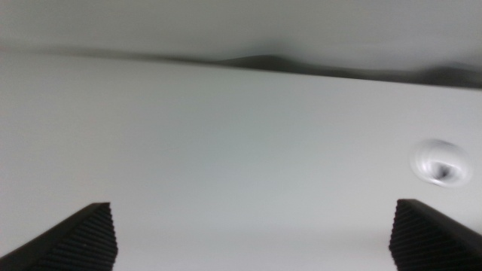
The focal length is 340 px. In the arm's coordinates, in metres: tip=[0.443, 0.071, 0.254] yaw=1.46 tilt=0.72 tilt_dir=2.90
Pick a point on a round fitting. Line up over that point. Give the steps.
Round fitting: at (441, 162)
Where the gripper would land: (221, 254)
Gap right in the picture: about 0.254 m
Gap up in the picture: about 0.102 m
Picture right, in the arm's axes = (cos(yaw), sin(yaw)) = (cos(1.46), sin(1.46)) = (0.111, 0.994)
Picture up, in the arm's axes = (-sin(yaw), cos(yaw)) = (-0.994, 0.111)
Move = gap right * picture right + gap up * picture up = 0.254 * (0.111, 0.994) + 0.102 * (-0.994, 0.111) = (-0.073, 0.264) m
Target = tip + move = (0.443, 0.071) + (-0.073, 0.264) = (0.370, 0.335) m
Length of the move = sqrt((-0.073)^2 + 0.264^2) = 0.274 m
Lined up before the move (within 0.02 m)? 0.274 >= 0.02, so no
